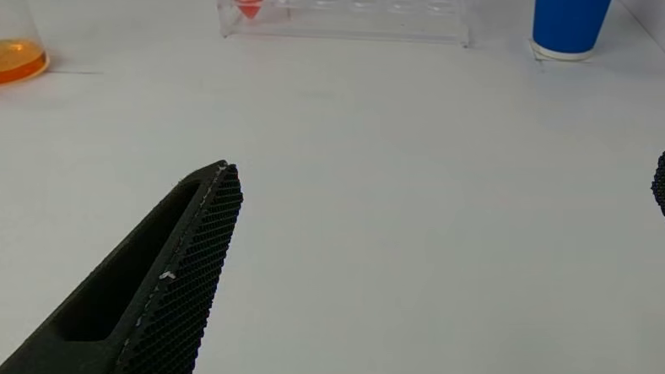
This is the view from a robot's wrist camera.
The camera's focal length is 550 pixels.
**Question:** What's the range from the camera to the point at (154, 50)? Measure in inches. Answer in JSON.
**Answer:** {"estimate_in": 20.5}

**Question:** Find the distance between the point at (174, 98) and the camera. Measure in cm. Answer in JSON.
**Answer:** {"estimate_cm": 44.8}

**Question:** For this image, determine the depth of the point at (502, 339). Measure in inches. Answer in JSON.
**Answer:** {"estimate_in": 9.9}

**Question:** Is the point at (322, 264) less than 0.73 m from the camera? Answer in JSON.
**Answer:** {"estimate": true}

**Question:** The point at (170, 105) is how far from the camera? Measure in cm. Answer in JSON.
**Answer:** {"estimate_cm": 43.9}

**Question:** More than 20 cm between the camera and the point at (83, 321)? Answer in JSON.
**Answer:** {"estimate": false}

